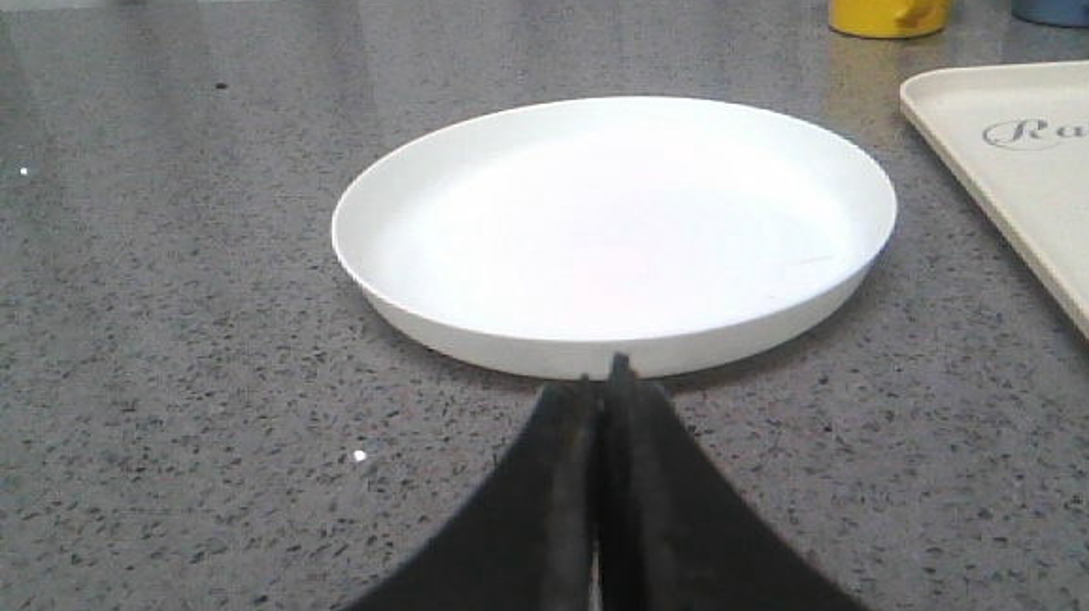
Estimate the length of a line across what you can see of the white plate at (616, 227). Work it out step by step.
Actual size ≈ 17.3 cm
Opposite edges: (337, 254), (895, 221)
Size in pixels = sqrt((895 - 337)^2 + (254 - 221)^2) = 559 px
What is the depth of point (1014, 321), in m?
0.270
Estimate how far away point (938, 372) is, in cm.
25.0
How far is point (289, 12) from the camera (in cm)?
68.8
